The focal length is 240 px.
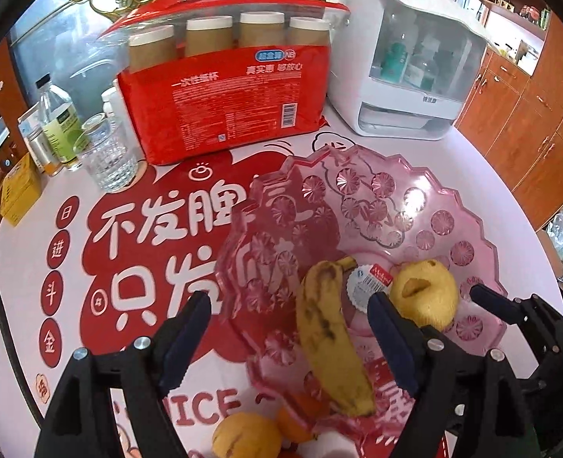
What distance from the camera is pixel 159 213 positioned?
27.1cm

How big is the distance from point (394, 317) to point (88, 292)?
302mm

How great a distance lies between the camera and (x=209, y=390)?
0.559 ft

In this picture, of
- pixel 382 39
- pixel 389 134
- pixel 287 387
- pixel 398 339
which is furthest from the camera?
pixel 389 134

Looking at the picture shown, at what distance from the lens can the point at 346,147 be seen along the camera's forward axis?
0.358 metres

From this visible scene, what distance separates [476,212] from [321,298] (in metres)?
0.336

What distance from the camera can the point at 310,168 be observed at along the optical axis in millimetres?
235

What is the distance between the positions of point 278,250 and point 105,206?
10.25 inches

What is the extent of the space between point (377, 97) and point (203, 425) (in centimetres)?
44.8

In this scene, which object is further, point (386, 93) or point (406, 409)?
point (386, 93)

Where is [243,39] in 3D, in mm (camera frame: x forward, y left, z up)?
(217, 47, 226)

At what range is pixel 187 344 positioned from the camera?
0.082m

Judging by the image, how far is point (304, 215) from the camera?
242 millimetres

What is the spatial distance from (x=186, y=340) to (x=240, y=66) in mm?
279

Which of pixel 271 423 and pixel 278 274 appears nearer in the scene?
pixel 271 423

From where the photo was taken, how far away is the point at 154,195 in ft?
0.938

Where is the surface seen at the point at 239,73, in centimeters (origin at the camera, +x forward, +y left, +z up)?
(24.0, 5.1, 18.5)

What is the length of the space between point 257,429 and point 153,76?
342 millimetres

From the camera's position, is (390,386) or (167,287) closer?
(390,386)

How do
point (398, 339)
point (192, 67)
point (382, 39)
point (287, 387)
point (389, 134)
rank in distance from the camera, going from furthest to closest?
point (389, 134) > point (382, 39) > point (192, 67) > point (287, 387) > point (398, 339)

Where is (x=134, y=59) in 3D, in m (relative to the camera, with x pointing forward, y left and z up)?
(0.177, 0.164, 0.189)

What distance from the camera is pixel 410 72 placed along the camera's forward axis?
0.908 ft

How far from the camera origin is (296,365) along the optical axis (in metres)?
0.147
